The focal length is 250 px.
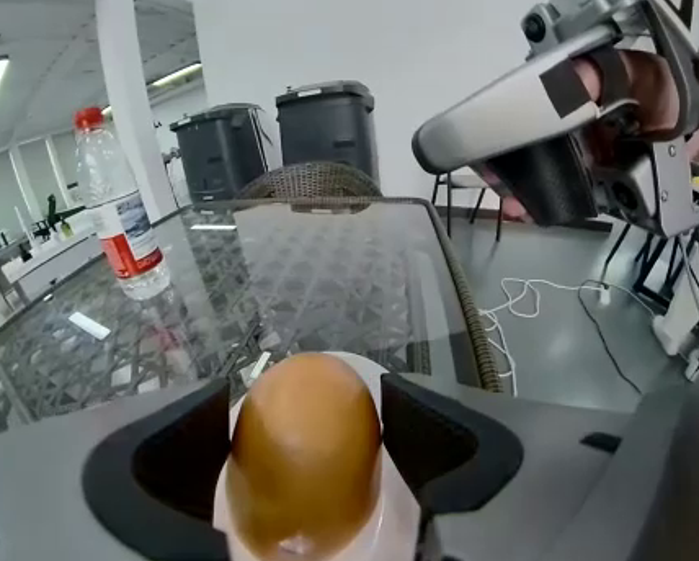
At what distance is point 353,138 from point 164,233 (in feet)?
3.646

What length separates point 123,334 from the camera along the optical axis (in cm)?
20.3

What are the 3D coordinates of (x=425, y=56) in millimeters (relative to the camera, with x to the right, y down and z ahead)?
(631, -1617, 1410)

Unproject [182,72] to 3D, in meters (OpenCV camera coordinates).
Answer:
(-2.654, -3.469, 2.672)

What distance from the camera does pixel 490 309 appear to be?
1.131 metres

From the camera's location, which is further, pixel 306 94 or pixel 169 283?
pixel 306 94

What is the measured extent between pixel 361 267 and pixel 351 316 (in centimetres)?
8.5

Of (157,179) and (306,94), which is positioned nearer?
(306,94)

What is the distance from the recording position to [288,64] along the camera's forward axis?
5.034 feet

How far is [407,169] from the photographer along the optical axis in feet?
6.328

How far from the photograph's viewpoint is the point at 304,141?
1225 millimetres

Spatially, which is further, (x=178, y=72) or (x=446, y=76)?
(x=178, y=72)

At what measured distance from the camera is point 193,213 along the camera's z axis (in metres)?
0.498

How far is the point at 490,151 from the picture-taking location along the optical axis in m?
0.092

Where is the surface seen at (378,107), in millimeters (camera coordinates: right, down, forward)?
(265, -1336, 1676)

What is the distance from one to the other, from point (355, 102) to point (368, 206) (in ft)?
3.335

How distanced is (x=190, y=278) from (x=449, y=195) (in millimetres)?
1813

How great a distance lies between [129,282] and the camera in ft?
0.722

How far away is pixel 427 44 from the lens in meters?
1.354

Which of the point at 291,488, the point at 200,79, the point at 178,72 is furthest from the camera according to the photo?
the point at 200,79

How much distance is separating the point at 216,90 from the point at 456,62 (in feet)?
6.754

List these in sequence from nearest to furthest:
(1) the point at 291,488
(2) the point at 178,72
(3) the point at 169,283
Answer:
(1) the point at 291,488 → (3) the point at 169,283 → (2) the point at 178,72

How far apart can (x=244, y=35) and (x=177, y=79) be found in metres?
3.104
